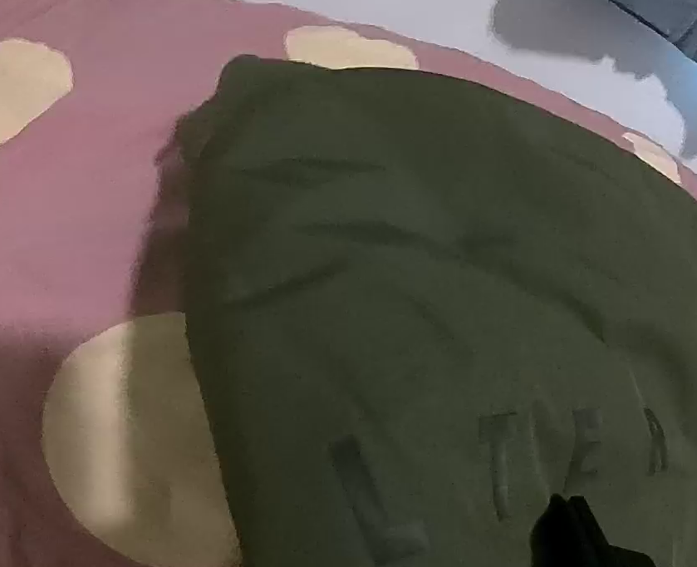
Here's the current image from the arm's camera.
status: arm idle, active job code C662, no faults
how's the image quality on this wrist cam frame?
Dim and a bit soft
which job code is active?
C662
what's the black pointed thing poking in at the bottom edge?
It looks like the tip of the gripper.
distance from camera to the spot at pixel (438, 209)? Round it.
15 cm
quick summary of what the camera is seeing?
A dark green piece of fabric with faint lettering lies on a pink cloth with pale yellow spots, with a black gripper tip at the bottom edge.
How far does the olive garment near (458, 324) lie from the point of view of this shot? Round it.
12 cm
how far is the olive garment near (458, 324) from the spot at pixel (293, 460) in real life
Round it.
5 cm
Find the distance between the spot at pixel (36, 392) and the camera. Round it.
13 cm
